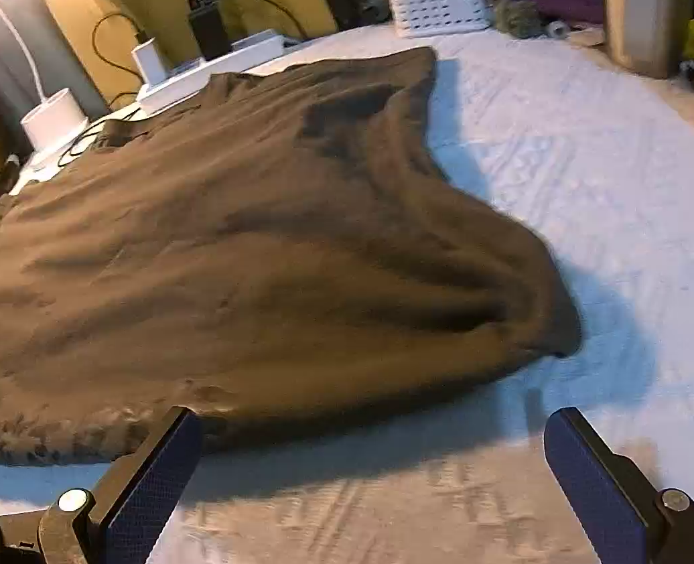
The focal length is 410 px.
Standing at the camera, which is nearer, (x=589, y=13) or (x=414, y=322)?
(x=414, y=322)

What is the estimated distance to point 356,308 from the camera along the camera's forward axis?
16.1 cm

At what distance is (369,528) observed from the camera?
0.11 meters

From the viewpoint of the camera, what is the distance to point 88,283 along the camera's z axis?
22.6 cm

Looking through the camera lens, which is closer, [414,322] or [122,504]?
[122,504]

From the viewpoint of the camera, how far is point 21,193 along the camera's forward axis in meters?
0.35

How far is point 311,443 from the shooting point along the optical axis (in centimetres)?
13.6

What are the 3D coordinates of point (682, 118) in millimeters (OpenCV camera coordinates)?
(222, -114, 195)

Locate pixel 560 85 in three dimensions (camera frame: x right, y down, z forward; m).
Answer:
(0.152, -0.144, 0.248)

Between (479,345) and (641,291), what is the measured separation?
0.244 feet

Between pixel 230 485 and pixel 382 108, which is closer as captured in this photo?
pixel 230 485

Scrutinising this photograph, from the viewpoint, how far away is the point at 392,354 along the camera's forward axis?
14.5 cm

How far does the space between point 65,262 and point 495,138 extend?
289mm

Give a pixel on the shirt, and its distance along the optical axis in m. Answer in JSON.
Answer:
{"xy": [218, 252], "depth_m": 0.202}

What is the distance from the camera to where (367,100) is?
0.27 m

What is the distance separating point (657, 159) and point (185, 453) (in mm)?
258

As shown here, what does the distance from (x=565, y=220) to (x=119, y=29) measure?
0.54m

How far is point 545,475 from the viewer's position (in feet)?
0.35
